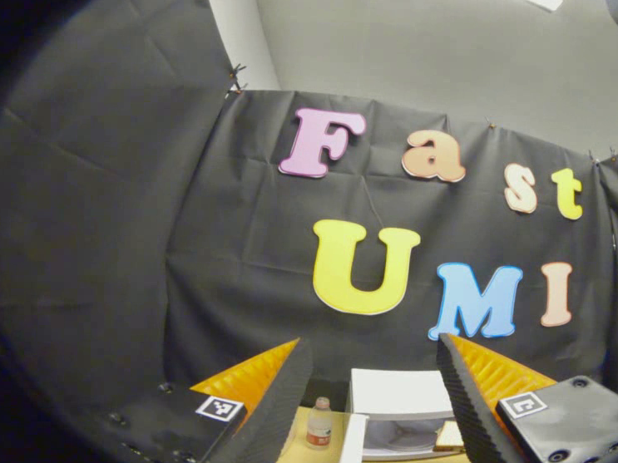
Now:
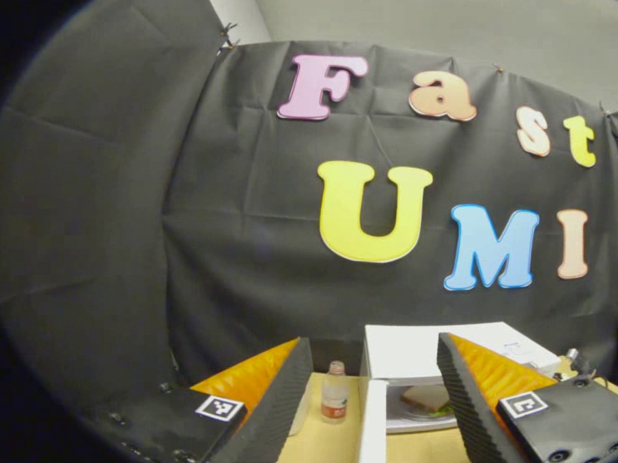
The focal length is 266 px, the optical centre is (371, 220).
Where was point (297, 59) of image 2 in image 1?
[300, 112]
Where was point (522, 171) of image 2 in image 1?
[508, 229]
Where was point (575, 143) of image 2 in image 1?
[563, 196]
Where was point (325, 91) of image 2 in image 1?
[324, 148]
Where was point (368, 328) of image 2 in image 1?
[354, 371]
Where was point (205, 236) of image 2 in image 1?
[205, 278]
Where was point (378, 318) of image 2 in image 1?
[363, 363]
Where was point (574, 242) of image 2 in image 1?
[557, 292]
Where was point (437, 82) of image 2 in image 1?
[429, 142]
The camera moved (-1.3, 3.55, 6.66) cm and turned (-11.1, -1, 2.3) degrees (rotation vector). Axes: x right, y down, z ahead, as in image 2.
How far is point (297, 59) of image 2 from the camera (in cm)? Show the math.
Same point in image 1: (300, 112)
Lens distortion: too large to triangulate
Estimated depth ~ 82.8 cm
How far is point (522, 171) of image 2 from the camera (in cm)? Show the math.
Same point in image 1: (508, 229)
Lens distortion: too large to triangulate
Estimated depth ~ 85.8 cm
